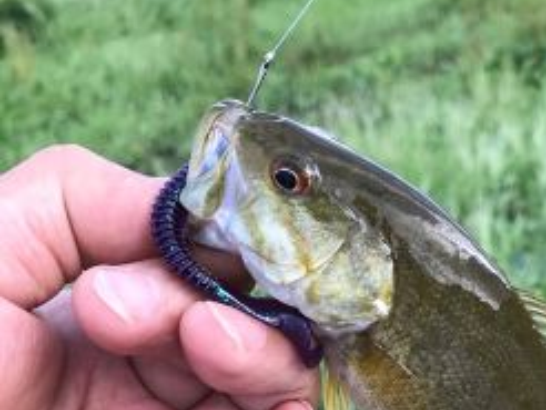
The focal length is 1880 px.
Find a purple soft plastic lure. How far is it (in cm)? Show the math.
Position in the image: (205, 282)
Edge pixels: (154, 209), (318, 362)
Size in the image = sqrt((318 - 154)^2 + (362 - 209)^2) = 224 px
Physical size ≈ 4.8 cm
Depth = focal length * physical size / size in the image = 1880 * 4.8 / 224 = 40.3 cm
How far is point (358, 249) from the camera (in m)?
0.394
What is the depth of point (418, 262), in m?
0.396
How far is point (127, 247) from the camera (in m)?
0.443
